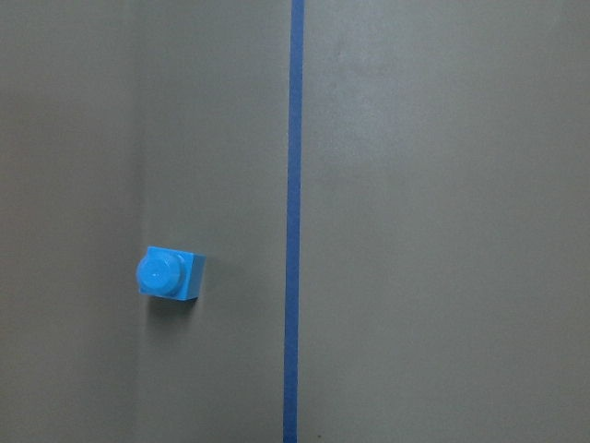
- depth reading for the spot at pixel (394,251): 31.6 centimetres
- the spot at pixel (231,17) depth (from camera): 33.9 centimetres
- the spot at pixel (329,200) camera distance: 32.1 centimetres
- the spot at pixel (381,180) observed depth: 32.2 centimetres
- camera-to-spot at pixel (65,201) distance: 32.2 centimetres
- lens-to-spot at pixel (458,271) distance: 31.4 centimetres
